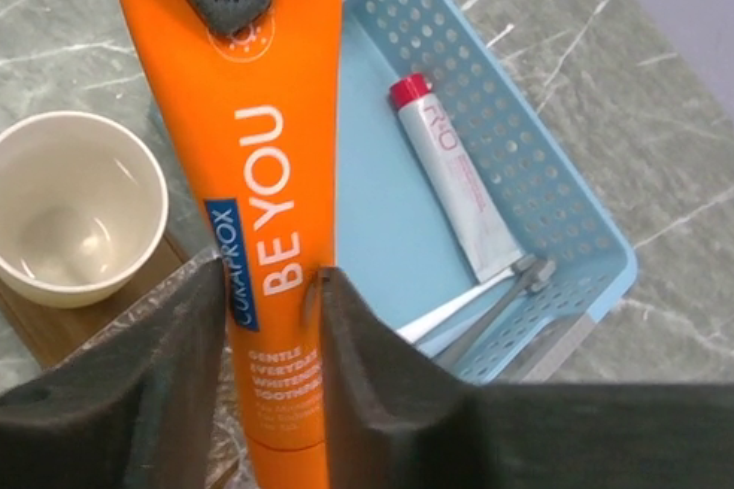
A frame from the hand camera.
the red cap left/right from fingers: Right: 92 millimetres.
the yellow cup left/right of gripper: Left.
the yellow cup observed depth: 352 millimetres.
